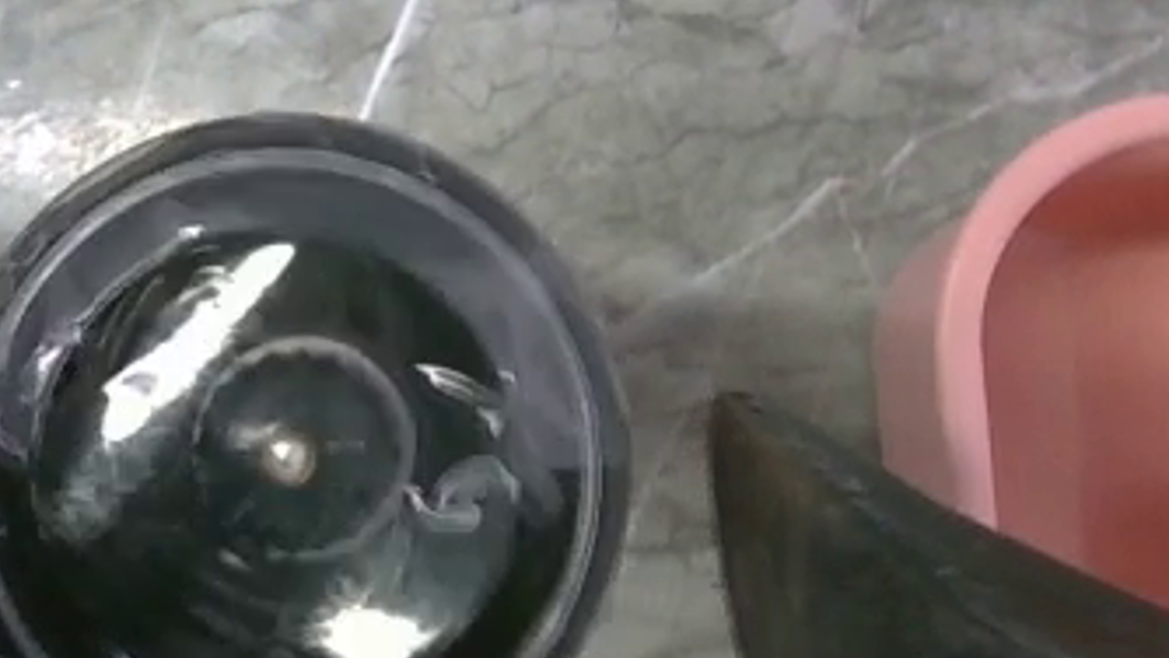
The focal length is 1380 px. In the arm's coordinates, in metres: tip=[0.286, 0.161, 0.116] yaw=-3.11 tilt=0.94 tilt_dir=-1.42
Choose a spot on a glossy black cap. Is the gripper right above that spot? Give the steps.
Glossy black cap: pixel (281, 460)
Spot straight below the gripper: (351, 423)
Gap right in the picture ~ 0.000 m
Gap up in the picture ~ -0.001 m
Picture right, in the arm's axes = (cos(yaw), sin(yaw)) = (cos(-3.11), sin(-3.11)) = (-1.000, -0.032)
Picture up, in the arm's axes = (-sin(yaw), cos(yaw)) = (0.032, -1.000)
Move = gap right * picture right + gap up * picture up = 0.000 * (-1.000, -0.032) + (-0.001) * (0.032, -1.000) = (0.000, 0.001) m
Goal = tip + move = (0.286, 0.161) + (0.000, 0.001) = (0.286, 0.162) m
Distance to move = sqrt(0.000**2 + 0.001**2) = 0.001 m
Lined up (within 0.02 m)? 0.001 < 0.02, so yes
